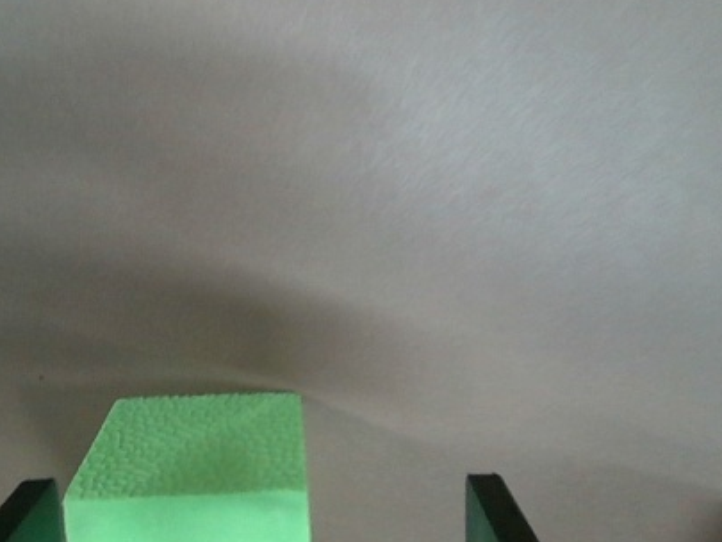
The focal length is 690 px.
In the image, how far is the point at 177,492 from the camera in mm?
162

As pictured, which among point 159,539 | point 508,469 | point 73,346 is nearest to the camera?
point 159,539

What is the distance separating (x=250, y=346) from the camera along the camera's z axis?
0.715 feet

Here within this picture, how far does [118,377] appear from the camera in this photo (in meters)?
0.216

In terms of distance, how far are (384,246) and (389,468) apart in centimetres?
7.5

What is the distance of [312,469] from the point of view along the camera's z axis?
0.231 metres

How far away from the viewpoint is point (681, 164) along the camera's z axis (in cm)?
21.6

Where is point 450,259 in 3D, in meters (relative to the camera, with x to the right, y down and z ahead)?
(0.027, -0.004, 0.217)

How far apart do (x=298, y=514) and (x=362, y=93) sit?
116 millimetres

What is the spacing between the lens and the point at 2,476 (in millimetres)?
221

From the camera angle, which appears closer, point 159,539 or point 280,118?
point 159,539

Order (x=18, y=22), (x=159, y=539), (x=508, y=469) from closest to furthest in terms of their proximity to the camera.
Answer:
(x=159, y=539) < (x=18, y=22) < (x=508, y=469)

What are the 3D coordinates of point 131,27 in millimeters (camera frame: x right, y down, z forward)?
(-66, -70, 190)

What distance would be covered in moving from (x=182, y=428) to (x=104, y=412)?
39 mm

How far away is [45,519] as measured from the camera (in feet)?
0.454

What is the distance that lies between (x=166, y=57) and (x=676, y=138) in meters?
0.155

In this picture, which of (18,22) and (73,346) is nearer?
(18,22)

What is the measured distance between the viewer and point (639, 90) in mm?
209

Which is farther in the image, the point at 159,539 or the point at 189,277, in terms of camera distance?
the point at 189,277

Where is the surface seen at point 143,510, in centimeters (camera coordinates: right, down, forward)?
(-5.1, 5.6, 16.1)

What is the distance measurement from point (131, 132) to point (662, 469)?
20.5 centimetres

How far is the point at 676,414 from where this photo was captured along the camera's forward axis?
0.238 m

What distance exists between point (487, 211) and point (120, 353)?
12.3 centimetres
